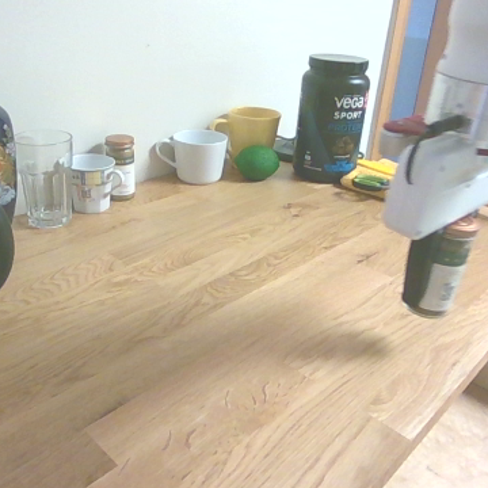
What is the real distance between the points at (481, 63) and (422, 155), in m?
0.09
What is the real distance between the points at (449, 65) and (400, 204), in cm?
12.4
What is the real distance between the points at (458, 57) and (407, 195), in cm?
12.2
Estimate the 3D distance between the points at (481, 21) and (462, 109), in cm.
6.9
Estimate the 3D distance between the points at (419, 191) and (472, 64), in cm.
11.1
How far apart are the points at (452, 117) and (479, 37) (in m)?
0.06
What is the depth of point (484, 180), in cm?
49.5
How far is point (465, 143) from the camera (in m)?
0.44
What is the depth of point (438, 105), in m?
0.46
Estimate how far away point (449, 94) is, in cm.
44.7
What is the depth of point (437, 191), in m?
0.44
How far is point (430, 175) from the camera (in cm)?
42.3
